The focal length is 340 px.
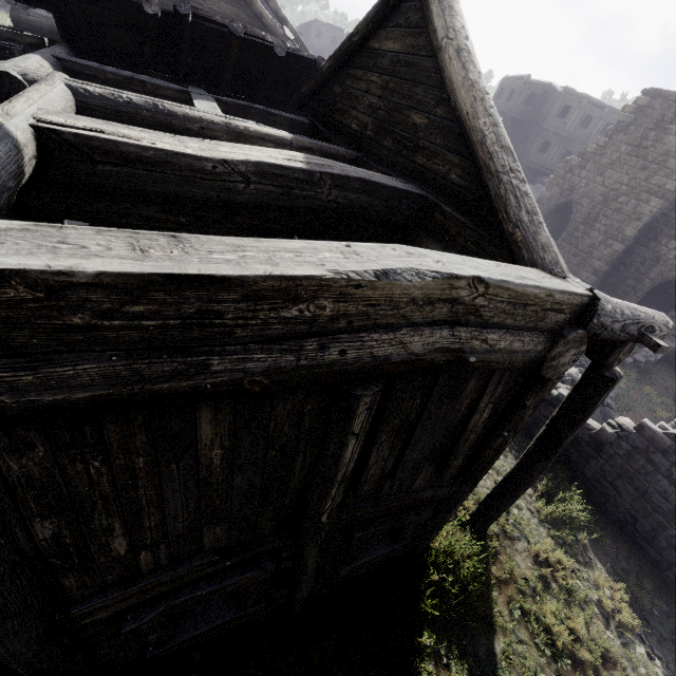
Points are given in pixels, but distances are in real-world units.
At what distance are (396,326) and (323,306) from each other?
2.00ft

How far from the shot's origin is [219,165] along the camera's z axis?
3.22 m

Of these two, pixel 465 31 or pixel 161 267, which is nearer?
pixel 161 267

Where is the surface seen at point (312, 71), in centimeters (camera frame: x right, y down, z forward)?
(-55, -569, 721)

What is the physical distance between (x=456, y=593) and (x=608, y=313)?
18.1 feet

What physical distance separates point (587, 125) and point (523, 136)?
496 centimetres

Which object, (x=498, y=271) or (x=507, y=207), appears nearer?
(x=498, y=271)

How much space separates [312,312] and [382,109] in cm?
513

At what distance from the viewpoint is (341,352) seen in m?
2.11

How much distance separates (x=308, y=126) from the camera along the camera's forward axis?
7145mm

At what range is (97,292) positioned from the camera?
1.39m

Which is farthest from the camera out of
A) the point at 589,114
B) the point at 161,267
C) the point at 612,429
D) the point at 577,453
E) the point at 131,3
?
the point at 589,114

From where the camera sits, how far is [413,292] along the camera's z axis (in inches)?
84.1

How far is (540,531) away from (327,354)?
933 centimetres

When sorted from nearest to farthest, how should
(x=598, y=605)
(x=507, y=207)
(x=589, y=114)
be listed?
(x=507, y=207) < (x=598, y=605) < (x=589, y=114)

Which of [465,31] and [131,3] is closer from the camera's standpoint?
[465,31]

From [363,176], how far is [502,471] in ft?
29.4

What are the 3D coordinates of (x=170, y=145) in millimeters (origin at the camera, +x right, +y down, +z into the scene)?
(-1543, -1777, 3115)

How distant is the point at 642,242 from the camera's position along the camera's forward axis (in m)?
18.6

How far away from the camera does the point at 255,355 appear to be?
6.15ft

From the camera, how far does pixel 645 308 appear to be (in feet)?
12.9

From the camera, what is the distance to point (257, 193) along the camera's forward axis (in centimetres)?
354

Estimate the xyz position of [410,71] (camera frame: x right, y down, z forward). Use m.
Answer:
(1.06, -3.89, 4.93)
